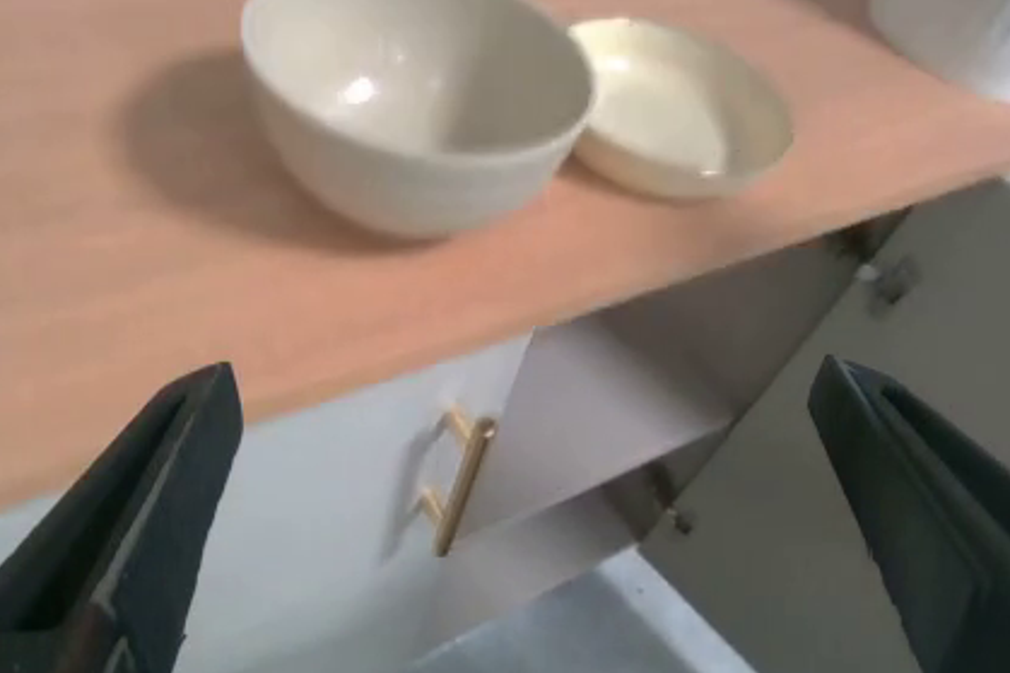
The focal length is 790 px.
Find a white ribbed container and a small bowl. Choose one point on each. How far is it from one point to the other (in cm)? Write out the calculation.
White ribbed container: at (1001, 34), depth ≈ 51.9 cm
Small bowl: at (471, 107), depth ≈ 37.8 cm
Offset in the image plane ≈ 36.9 cm
Depth offset = 51.9 − 37.8 = 14.1 cm
Straight-line distance = √(offset in the image plane² + depth offset²) = √(36.9² + 14.1²) = 39.5 cm
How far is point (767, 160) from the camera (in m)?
0.42
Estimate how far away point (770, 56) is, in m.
0.54
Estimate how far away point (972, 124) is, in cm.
52.8
